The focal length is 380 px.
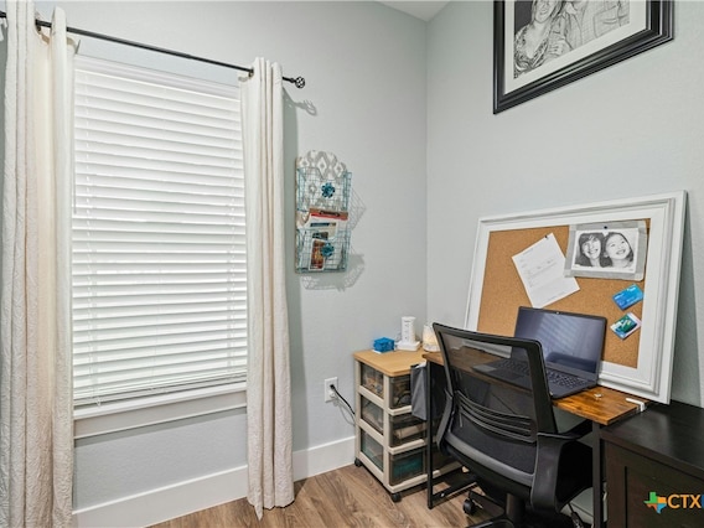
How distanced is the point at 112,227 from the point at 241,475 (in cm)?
138

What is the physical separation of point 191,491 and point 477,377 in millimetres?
1501

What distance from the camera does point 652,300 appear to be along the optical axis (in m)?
1.34

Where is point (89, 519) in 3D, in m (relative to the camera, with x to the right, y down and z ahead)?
(-1.14, 1.11, 1.64)

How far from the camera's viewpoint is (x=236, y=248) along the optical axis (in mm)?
1938

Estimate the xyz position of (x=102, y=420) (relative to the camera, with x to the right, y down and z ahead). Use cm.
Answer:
(-109, 68, 165)

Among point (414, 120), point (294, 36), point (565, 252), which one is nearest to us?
point (565, 252)

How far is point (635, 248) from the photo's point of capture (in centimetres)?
141

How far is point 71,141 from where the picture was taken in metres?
1.53

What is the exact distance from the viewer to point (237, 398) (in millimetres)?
1924

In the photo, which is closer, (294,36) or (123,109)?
(123,109)

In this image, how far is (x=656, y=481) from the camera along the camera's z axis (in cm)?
97

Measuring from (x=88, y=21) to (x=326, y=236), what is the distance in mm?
1411

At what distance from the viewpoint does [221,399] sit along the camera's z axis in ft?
6.20

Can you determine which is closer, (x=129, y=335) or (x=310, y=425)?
(x=129, y=335)

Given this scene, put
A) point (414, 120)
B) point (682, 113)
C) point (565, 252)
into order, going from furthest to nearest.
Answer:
point (414, 120), point (565, 252), point (682, 113)

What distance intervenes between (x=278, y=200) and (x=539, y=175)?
4.21 ft

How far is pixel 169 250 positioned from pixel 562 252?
181 cm

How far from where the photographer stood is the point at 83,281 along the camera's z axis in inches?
64.1

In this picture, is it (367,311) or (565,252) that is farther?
(367,311)

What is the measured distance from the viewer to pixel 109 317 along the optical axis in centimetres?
168

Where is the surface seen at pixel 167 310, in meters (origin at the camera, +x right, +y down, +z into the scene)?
(-0.87, 0.22, 1.79)

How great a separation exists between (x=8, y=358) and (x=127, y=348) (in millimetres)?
400
